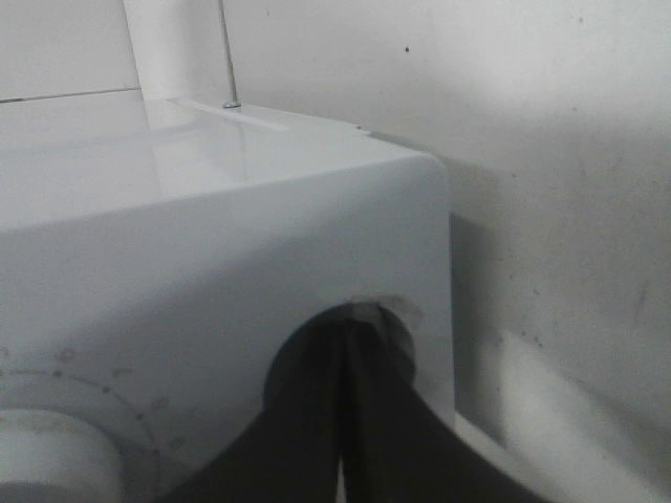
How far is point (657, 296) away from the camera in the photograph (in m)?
0.091

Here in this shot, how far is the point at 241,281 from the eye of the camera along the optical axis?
9.4cm

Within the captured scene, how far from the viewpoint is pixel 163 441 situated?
0.311 ft

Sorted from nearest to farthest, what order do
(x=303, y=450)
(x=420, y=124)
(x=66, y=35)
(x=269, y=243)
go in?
(x=303, y=450), (x=269, y=243), (x=420, y=124), (x=66, y=35)

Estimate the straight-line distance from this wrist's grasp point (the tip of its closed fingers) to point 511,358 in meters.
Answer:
0.045

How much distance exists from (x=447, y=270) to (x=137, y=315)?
63mm

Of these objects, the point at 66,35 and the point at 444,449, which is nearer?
the point at 444,449

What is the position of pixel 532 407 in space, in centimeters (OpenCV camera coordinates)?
(4.8, 4.3, 12.7)

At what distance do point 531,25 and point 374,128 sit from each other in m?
0.075

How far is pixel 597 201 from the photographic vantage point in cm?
9.9

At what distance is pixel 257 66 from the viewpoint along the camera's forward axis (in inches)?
11.38

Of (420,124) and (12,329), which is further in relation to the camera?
(420,124)

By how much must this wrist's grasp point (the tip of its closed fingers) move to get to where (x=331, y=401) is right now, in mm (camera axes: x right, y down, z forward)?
(-1, -3, -34)

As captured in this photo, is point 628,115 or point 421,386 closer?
point 628,115

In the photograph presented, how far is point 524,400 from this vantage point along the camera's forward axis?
0.129 metres

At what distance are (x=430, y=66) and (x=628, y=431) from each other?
9.7 cm

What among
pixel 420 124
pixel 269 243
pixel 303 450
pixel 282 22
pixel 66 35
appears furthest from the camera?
pixel 66 35

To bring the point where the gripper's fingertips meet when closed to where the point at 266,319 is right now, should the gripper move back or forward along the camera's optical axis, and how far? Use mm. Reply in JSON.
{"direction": "back", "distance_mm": 23}

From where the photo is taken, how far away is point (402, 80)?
0.512 feet

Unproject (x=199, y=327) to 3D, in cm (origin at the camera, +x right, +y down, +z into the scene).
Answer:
(-2.4, 1.7, 9.3)

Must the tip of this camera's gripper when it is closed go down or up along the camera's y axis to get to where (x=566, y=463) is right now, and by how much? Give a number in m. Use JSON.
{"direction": "down", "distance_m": 0.022}

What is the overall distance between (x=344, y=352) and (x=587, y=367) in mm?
51

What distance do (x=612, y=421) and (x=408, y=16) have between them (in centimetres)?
11.2

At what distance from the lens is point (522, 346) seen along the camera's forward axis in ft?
0.416

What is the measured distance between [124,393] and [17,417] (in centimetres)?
1.6

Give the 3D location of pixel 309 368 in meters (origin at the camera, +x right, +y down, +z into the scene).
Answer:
(-0.005, 0.025, 0.095)

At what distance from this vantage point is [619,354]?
0.101 metres
